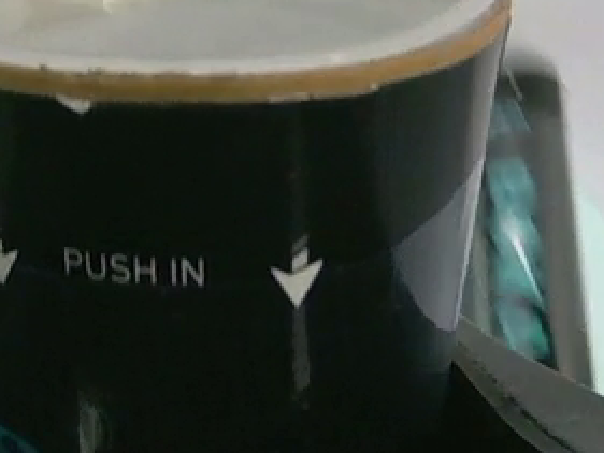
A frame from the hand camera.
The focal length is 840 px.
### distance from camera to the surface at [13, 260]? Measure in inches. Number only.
2.6

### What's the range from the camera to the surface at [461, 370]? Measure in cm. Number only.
10.4

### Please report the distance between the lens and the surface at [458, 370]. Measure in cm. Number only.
10.4

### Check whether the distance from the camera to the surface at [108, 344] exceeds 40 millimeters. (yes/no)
yes

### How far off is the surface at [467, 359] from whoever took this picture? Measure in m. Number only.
0.107

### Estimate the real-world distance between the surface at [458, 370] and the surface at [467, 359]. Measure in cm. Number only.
0.3

